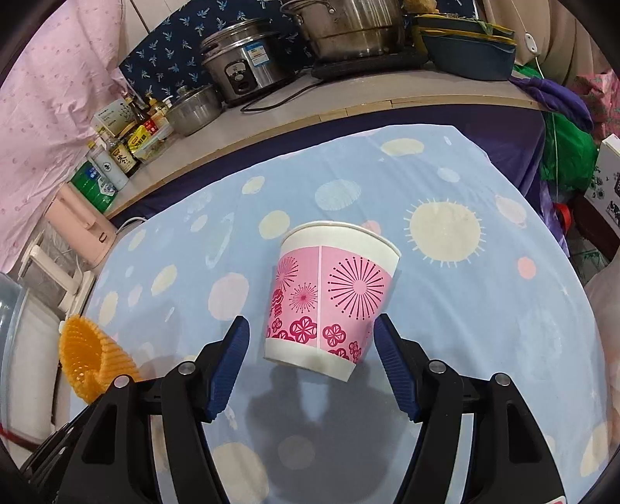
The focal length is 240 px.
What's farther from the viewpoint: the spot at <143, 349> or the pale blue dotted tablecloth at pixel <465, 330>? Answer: Between the spot at <143, 349> and the pale blue dotted tablecloth at pixel <465, 330>, the one lying at greater depth is the spot at <143, 349>.
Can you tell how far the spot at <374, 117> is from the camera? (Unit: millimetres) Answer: The distance between the lens and the spot at <374, 117> is 314 millimetres.
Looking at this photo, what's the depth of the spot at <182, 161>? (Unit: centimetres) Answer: The range from the camera to the spot at <182, 161> is 44.4 centimetres.
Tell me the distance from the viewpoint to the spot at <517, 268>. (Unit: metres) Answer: In camera coordinates, the spot at <517, 268> has a depth of 0.134 metres.
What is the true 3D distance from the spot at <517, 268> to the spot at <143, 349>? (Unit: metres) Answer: The segment joining the spot at <517, 268> and the spot at <143, 349> has a length of 0.358 metres.
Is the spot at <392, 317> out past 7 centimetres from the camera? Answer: yes
